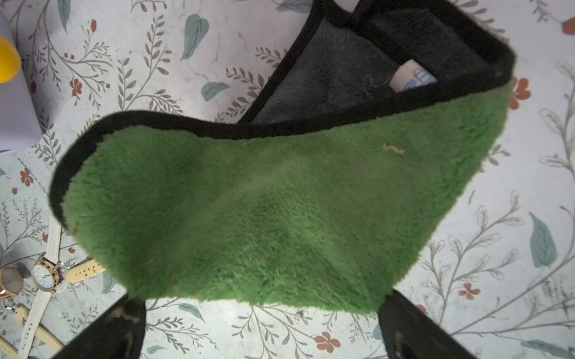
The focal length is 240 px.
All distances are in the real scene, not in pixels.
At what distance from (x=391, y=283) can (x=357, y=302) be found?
14 mm

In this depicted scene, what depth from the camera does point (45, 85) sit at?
0.628 feet

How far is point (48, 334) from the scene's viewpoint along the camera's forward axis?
254mm

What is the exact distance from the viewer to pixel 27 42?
0.185m

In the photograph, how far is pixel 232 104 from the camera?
177mm

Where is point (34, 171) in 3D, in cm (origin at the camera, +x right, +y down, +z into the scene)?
(-24.7, -0.8, 21.2)

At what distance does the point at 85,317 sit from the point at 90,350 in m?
0.263

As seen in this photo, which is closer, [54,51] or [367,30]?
[367,30]

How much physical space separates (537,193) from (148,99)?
0.275 m

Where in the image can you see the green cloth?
(257, 210)

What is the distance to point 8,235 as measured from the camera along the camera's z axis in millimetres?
234

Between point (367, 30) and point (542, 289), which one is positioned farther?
point (542, 289)

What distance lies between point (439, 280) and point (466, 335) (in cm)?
4.4

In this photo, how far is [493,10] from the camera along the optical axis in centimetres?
14.8

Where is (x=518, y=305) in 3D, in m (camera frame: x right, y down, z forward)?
(0.153, 0.078, 0.184)

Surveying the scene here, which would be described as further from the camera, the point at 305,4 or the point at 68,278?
the point at 68,278

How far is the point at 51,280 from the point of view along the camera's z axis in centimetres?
23.2

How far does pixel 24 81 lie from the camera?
0.173m
